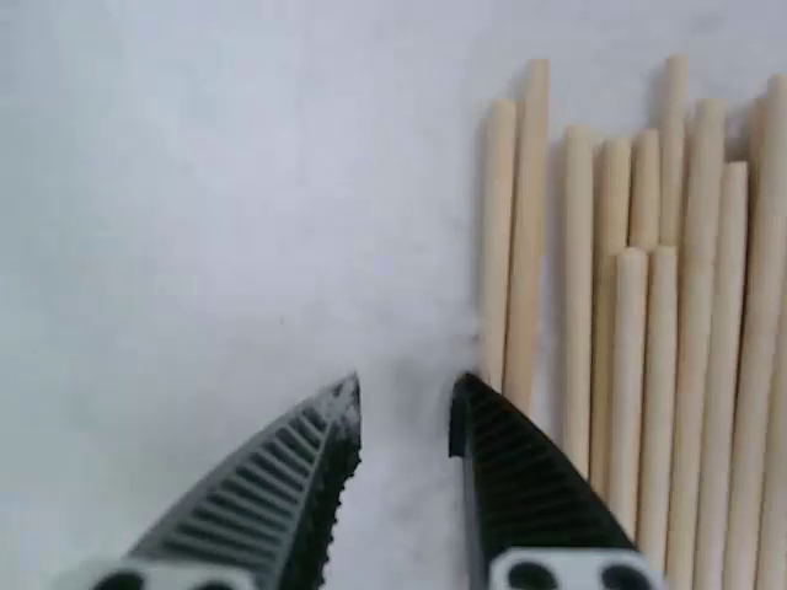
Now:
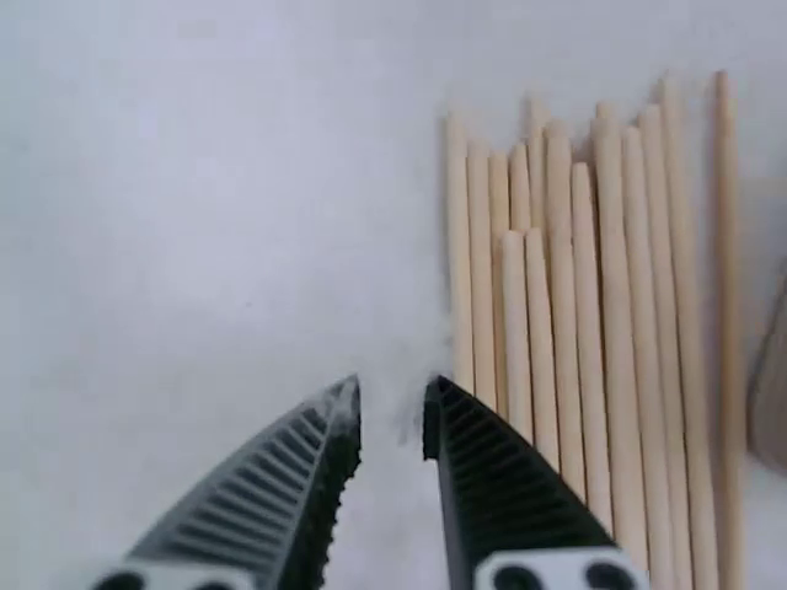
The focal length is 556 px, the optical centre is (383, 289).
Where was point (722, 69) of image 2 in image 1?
out of view
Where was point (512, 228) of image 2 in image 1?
[631, 241]
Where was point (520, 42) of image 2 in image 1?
out of view
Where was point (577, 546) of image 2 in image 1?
on the gripper
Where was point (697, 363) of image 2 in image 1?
out of view
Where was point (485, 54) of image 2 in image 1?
[619, 4]
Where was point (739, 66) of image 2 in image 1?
out of view
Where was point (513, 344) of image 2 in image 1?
[627, 389]
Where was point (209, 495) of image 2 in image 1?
on the gripper
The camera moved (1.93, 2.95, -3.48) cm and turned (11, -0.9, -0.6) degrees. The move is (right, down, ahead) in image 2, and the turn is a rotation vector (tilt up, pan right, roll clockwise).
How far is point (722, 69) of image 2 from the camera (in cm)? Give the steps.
Match in image 1: out of view, so can't triangulate
Depth ≈ 14.2 cm
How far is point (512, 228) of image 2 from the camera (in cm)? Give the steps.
Match in image 1: (631, 241)
Lens distortion: small
Corrected for the turn = (631, 241) rotated by (-11, 0.9, 0.6) degrees = (642, 351)
Disparity in x = 642 − 512 = 130 px
Pixels from centre = 642 − 383 = 259 px
Depth = (focal length × move right − pixels from centre × move ahead) ÷ disparity = (556 × 1.93 − 259 × (-3.48)) ÷ 130 = (1073.08 − (-901.32)) ÷ 130 = 1974.4 ÷ 130 = 15.2 cm
